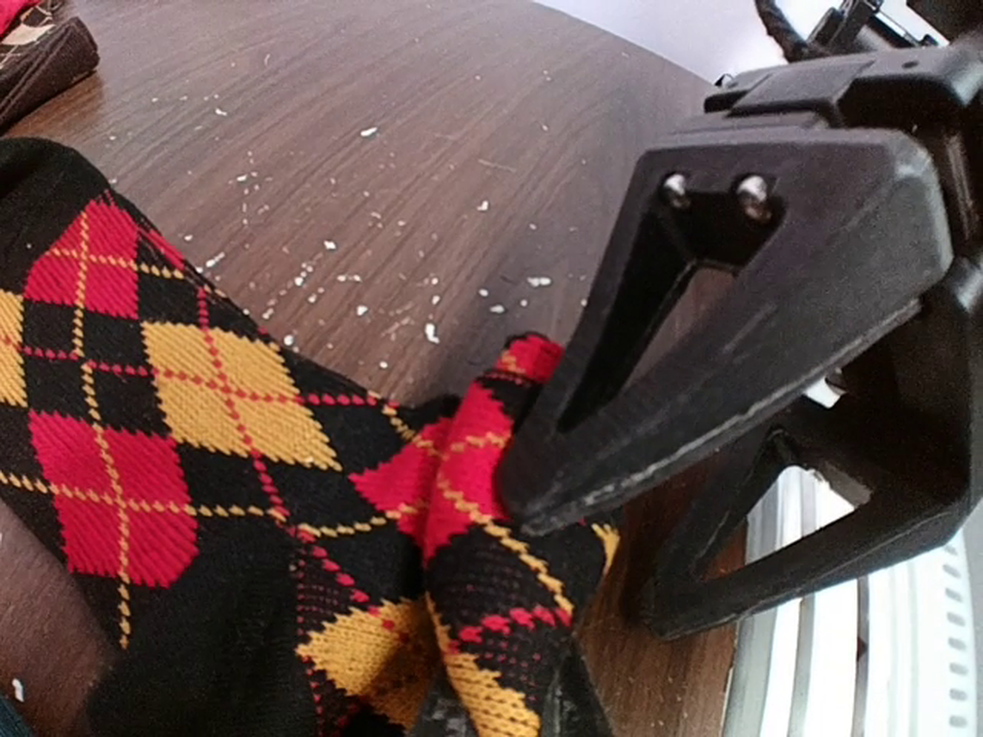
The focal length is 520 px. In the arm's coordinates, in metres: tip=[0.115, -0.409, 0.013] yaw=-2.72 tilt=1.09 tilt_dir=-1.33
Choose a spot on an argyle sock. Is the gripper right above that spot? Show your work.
Argyle sock: pixel (292, 545)
Going straight down, the gripper lands at: (510, 647)
Gap right in the picture ~ -0.045 m
Gap up in the picture ~ 0.017 m
Picture right, in the arm's axes = (cos(yaw), sin(yaw)) = (cos(-2.72), sin(-2.72)) = (-0.912, -0.409)
Picture up, in the arm's axes = (-sin(yaw), cos(yaw)) = (0.409, -0.912)
Move = gap right * picture right + gap up * picture up = -0.045 * (-0.912, -0.409) + 0.017 * (0.409, -0.912) = (0.048, 0.003) m
New position = tip + move = (0.115, -0.409) + (0.048, 0.003) = (0.163, -0.406) m
Distance to move = sqrt(0.048**2 + 0.003**2) = 0.048 m
Lined up (within 0.02 m)? 0.048 >= 0.02, so no
